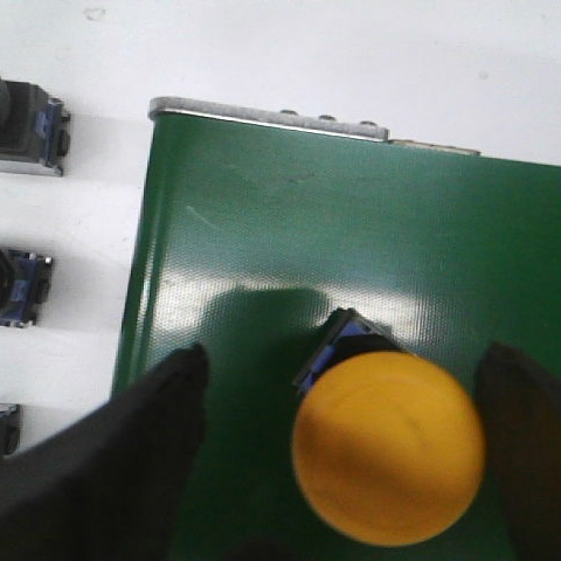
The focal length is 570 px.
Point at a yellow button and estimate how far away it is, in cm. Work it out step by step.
Location: (386, 450)
Opposite edges: (329, 525), (433, 363)
Size in the image = √((433 − 329)² + (525 − 363)²) = 193 px
Actual size ≈ 3.7 cm
Distance = focal length × actual size ÷ size in the image = 570 × 3.7 ÷ 193 = 10.9 cm
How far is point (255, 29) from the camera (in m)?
0.267
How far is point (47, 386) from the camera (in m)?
0.242
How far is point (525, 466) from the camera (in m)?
0.102
